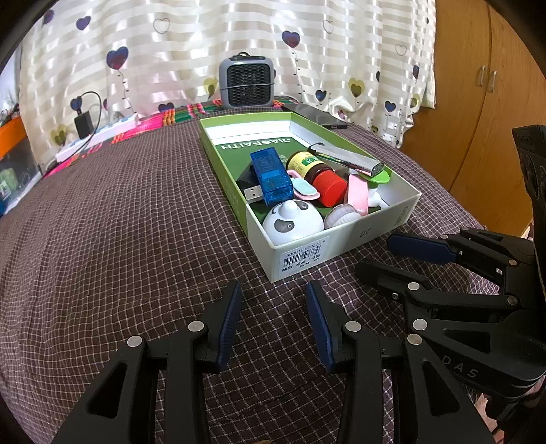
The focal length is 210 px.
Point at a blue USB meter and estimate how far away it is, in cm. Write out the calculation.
Location: (273, 179)
Endpoints: (258, 180), (286, 171)
Span in the image = √((286 - 258)² + (180 - 171)²) = 29 px
Physical span ≈ 2.1 cm
Depth = focal length × physical span / span in the image = 210 × 2.1 / 29 = 15.2 cm
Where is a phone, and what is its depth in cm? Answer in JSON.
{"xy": [317, 116], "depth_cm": 37.0}
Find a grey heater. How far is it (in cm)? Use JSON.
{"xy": [247, 77], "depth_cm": 34.9}
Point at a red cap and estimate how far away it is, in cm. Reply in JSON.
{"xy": [328, 184], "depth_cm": 15.9}
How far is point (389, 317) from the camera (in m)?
0.11
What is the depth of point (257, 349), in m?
0.10
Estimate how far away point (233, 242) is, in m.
0.15
